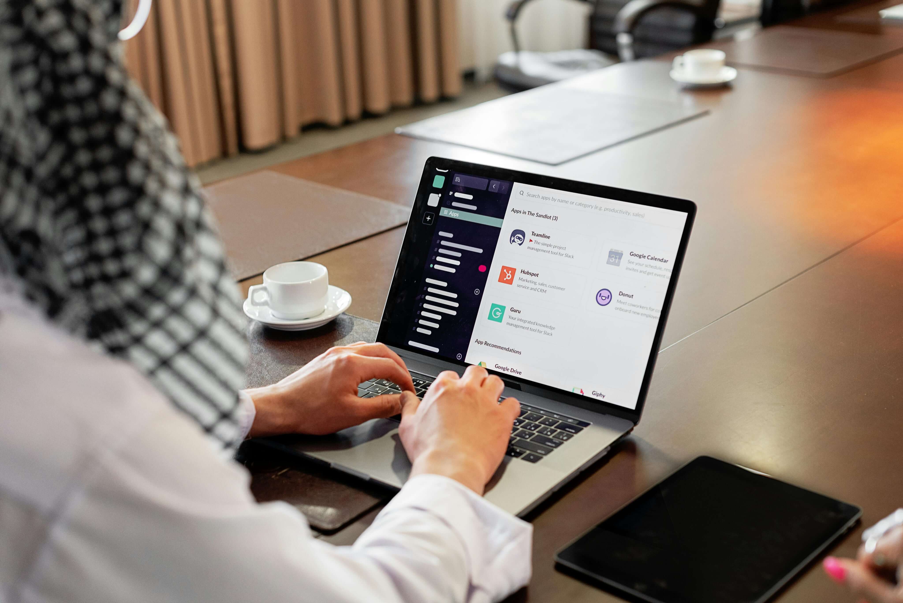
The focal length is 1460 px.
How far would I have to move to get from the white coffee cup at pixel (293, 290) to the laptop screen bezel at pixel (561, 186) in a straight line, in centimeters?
The distance is about 37.9 centimeters.
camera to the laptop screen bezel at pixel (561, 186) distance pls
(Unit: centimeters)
I'd say 158.8 centimeters.
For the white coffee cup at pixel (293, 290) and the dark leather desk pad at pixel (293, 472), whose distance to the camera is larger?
The farther one is the white coffee cup.
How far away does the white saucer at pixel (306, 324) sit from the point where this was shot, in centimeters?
178.0 centimeters from the camera.
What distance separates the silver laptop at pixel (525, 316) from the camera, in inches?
Approximately 62.2 inches.
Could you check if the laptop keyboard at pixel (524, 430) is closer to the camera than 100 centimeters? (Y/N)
N.
